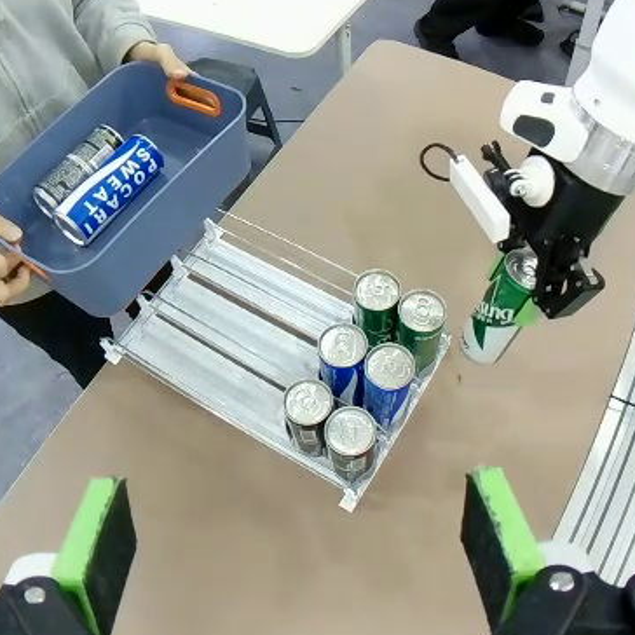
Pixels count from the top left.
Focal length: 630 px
> In the camera view, does sliding the green can at [423, 314] away from the blue can at [89, 210] mean moving it left or right?
Right.
> Which side of centre would the green can at [423, 314] appear on in a copy of this photo wrongly mirrored left-to-right twice, right or left?
Right.
> Printing this photo line by line beginning at the top, would the blue can at [89, 210] start printing later than the green can at [423, 314]?
No.
